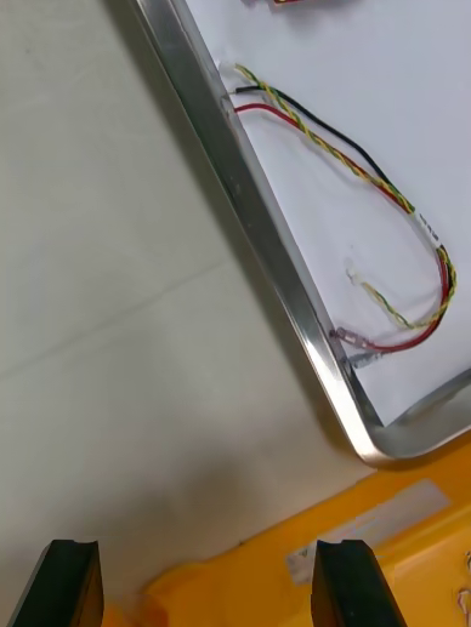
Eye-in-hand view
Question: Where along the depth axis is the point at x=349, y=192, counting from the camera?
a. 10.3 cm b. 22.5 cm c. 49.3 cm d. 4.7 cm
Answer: b.

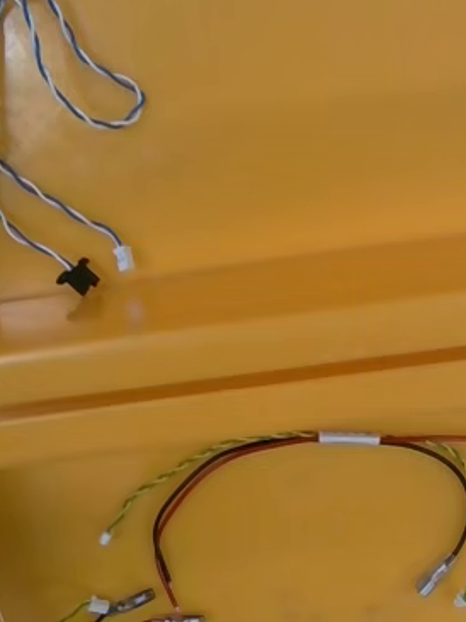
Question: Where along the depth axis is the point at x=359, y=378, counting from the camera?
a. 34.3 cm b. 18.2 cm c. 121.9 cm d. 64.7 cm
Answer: b.

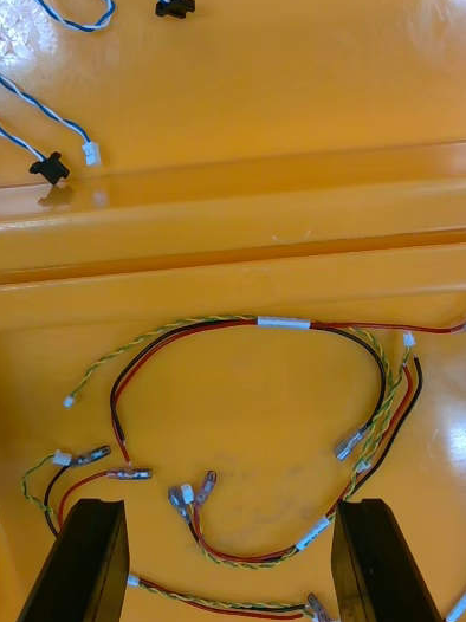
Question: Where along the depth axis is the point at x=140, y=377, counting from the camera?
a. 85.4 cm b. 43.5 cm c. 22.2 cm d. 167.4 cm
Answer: c.

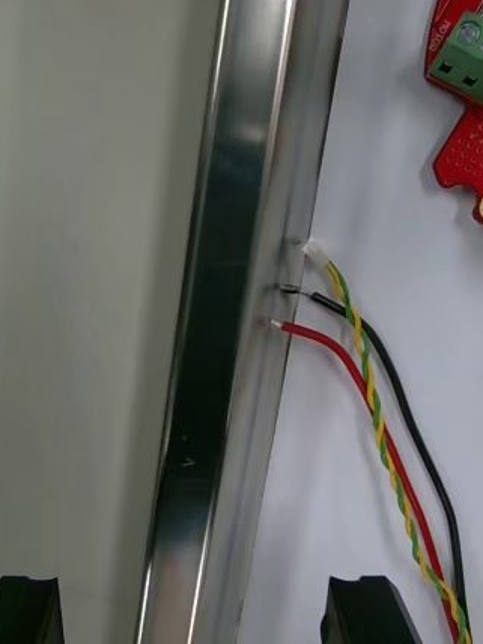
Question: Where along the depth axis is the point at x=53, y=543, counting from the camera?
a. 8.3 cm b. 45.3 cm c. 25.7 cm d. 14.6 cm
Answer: d.

